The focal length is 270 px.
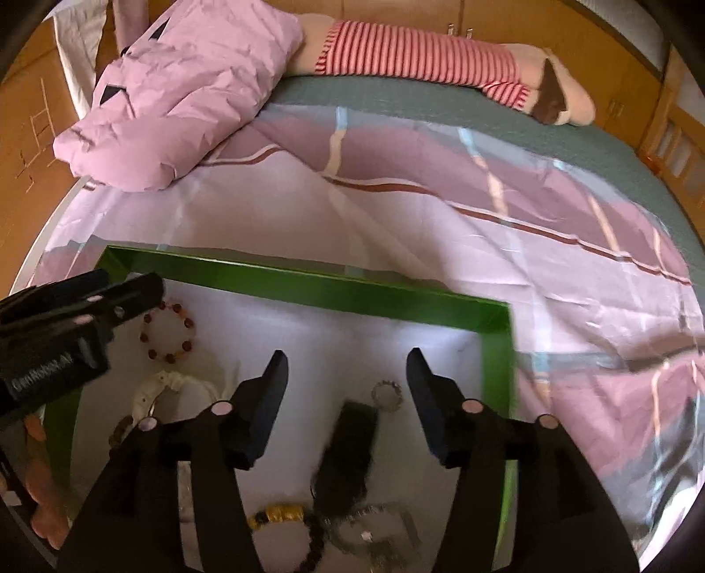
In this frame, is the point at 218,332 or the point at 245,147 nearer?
the point at 218,332

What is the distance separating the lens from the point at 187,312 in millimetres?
192

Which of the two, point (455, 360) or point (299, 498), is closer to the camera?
point (299, 498)

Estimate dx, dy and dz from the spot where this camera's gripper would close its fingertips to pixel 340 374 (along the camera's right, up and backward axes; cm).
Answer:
(-0.7, -2.0, -4.2)

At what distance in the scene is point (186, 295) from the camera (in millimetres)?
197

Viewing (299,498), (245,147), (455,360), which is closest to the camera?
(299,498)

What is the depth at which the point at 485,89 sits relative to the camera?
0.49 m

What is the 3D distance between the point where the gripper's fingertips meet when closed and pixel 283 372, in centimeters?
3.6

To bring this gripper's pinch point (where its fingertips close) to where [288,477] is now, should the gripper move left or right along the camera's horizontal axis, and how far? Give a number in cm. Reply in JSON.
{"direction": "left", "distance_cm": 3.9}

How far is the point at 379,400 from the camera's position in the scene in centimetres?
16.2

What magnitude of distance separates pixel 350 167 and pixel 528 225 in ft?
0.71

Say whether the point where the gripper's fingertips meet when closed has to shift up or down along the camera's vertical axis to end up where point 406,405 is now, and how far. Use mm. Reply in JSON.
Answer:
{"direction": "down", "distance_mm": 40}

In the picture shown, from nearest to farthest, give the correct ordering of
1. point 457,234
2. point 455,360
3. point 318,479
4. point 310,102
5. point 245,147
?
1. point 318,479
2. point 455,360
3. point 457,234
4. point 245,147
5. point 310,102

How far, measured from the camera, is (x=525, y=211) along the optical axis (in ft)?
0.86

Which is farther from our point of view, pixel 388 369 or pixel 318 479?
pixel 388 369

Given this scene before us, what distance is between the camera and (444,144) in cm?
32.7

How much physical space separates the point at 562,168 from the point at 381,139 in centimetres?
31.1

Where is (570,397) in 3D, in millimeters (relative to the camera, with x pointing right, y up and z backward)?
(174, -87, -147)

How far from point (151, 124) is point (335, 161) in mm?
280

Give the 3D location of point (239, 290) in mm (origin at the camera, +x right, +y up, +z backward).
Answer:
(-66, -2, -155)

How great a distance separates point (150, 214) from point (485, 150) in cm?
46.7

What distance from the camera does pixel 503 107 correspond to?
1.576 feet

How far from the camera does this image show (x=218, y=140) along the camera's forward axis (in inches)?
12.81

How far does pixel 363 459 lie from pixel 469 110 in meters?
0.60

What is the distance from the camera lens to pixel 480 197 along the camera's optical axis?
272 mm

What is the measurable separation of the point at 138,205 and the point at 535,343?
0.48 meters

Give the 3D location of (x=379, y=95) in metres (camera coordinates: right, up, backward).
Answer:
(0.060, 0.384, -0.444)
